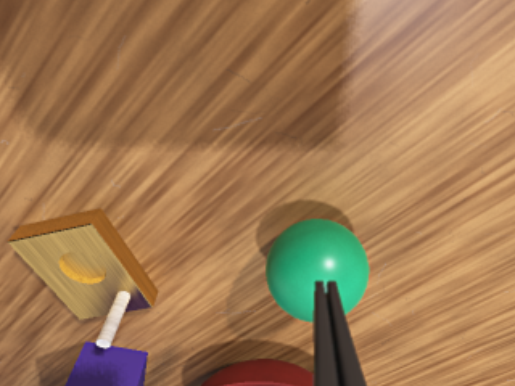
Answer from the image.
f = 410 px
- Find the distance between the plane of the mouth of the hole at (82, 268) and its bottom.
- 5 millimeters.
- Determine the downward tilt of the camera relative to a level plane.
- 55 degrees.
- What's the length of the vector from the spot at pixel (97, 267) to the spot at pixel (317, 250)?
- 145 millimeters.
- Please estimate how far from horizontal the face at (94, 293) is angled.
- 0 degrees.
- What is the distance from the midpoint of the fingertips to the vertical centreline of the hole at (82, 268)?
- 164 millimeters.
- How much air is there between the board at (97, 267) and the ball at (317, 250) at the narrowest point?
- 88 millimeters.
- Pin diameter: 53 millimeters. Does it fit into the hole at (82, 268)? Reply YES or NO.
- NO.
